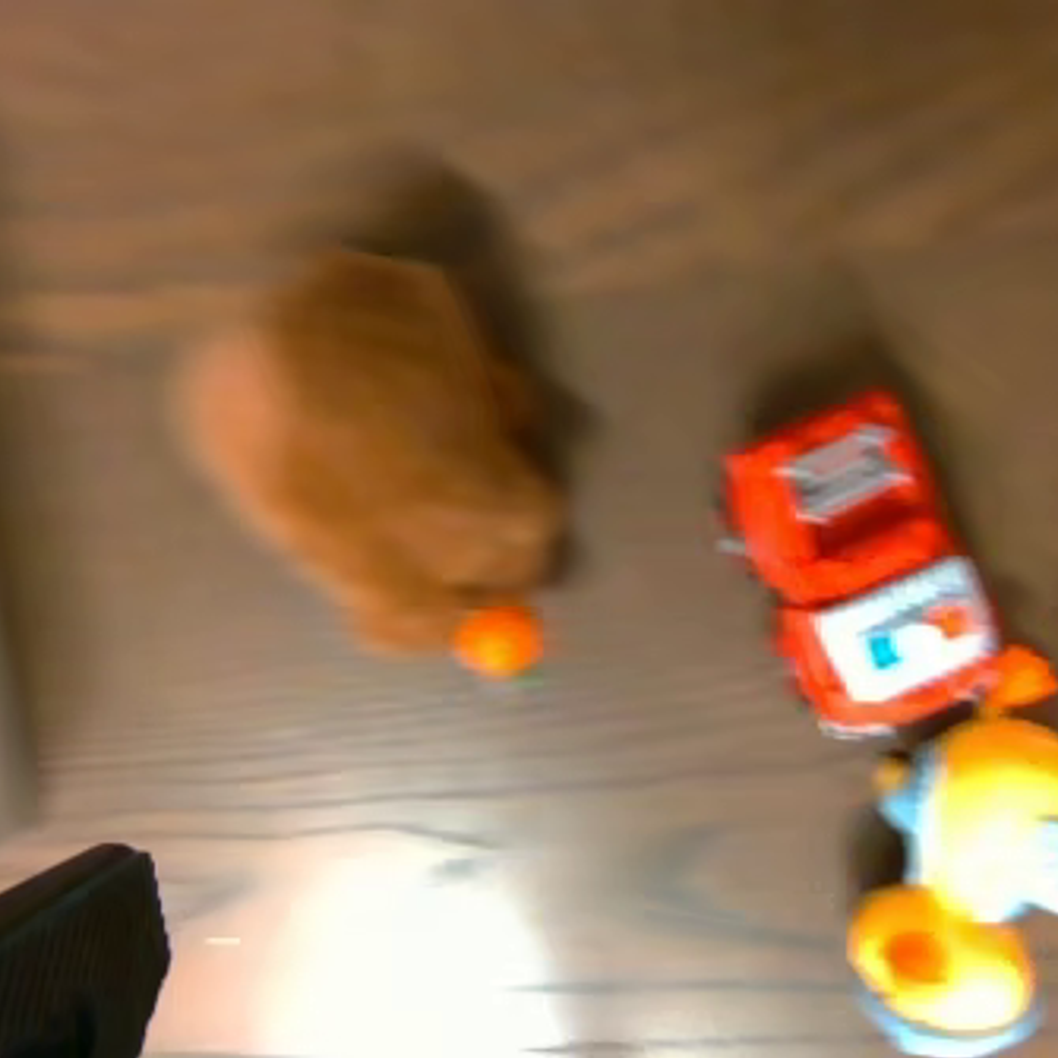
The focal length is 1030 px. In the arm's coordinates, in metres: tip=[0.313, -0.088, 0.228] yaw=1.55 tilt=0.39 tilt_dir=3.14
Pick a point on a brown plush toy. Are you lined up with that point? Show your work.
Brown plush toy: at (361, 421)
Going straight down, the gripper lands at: (644, 641)
Error right in the image ≈ -0.069 m
Error up in the image ≈ 0.064 m
Image right, in the arm's axes = (cos(yaw), sin(yaw)) = (cos(1.55), sin(1.55)) = (0.021, 1.000)
Image up, in the arm's axes = (-sin(yaw), cos(yaw)) = (-1.000, 0.021)
Move = error right × image right + error up × image up = -0.069 × (0.021, 1.000) + 0.064 × (-1.000, 0.021) = (-0.065, -0.068) m
Goal = tip + move = (0.313, -0.088) + (-0.065, -0.068) = (0.248, -0.156) m
Length of the move = √((-0.065)² + (-0.068)²) = 0.094 m
Lined up (within 0.02 m)? 0.094 ≥ 0.02, so no
